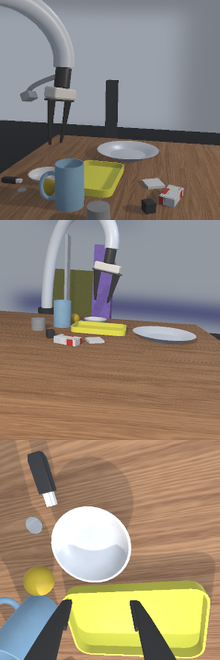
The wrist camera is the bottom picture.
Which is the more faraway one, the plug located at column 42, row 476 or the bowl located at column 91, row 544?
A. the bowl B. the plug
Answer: A
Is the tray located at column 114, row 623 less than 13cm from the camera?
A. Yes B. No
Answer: B
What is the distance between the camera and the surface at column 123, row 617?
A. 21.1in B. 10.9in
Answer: B
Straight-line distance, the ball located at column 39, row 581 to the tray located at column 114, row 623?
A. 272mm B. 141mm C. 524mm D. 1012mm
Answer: B
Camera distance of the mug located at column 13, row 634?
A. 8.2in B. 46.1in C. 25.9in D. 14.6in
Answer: A
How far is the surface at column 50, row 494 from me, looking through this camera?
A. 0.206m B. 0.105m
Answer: A
